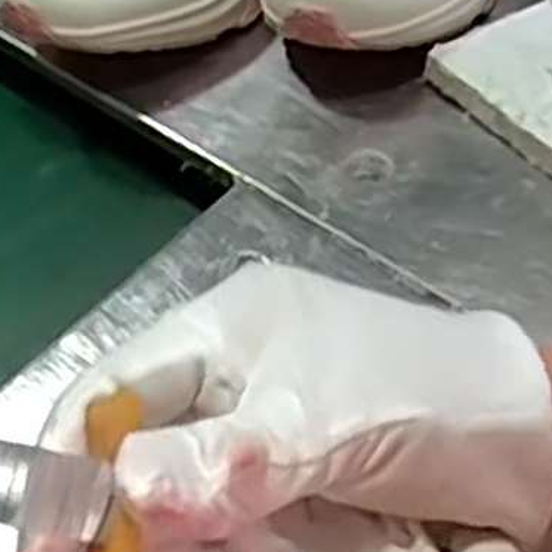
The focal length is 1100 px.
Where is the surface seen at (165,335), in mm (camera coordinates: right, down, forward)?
(-26, 14, 263)

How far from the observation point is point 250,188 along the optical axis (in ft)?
1.469

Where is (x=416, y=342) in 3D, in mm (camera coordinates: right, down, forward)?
(33, 16, 264)

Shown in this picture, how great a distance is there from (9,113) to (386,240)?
21.6 centimetres

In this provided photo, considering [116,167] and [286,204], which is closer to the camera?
[286,204]

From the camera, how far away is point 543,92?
1.473 ft

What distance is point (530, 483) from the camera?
26.3cm

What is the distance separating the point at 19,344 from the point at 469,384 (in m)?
0.245

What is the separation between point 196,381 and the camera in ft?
0.853

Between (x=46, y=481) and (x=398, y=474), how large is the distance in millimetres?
76

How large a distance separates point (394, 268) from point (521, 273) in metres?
0.048

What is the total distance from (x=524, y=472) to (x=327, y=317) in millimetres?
58

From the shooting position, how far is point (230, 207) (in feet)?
1.452

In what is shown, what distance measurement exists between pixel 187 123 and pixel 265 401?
0.248m

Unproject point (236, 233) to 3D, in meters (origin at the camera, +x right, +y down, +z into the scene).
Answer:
(-0.016, -0.017, 0.434)

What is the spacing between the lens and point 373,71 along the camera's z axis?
47.7 cm

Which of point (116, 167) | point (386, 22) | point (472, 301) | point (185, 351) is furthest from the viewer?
point (116, 167)

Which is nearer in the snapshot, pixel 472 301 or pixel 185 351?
pixel 185 351

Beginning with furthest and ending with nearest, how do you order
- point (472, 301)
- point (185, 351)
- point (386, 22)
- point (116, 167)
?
point (116, 167) > point (386, 22) > point (472, 301) > point (185, 351)

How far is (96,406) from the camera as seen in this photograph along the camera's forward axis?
0.845 feet

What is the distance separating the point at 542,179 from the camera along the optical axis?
0.442 meters

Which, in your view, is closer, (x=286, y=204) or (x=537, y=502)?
(x=537, y=502)

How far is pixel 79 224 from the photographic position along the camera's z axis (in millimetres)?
492
